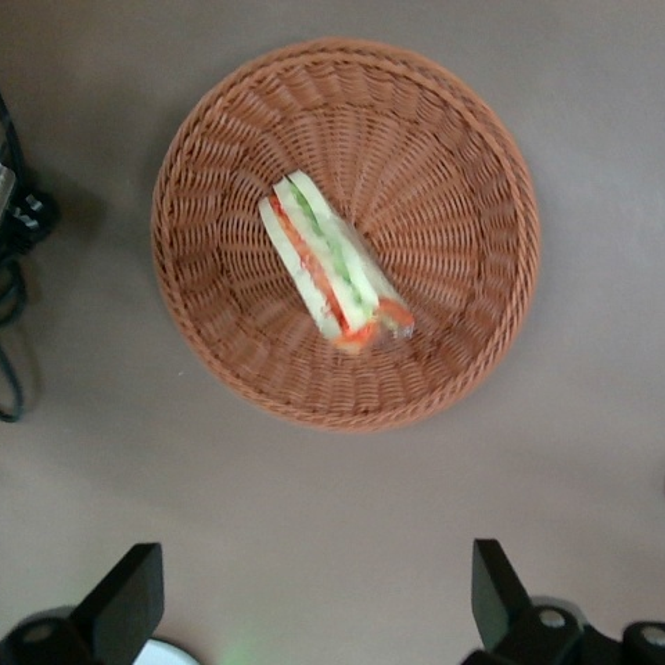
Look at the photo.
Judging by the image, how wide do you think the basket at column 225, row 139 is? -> 287 mm
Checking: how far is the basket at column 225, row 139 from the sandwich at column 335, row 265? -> 136 mm
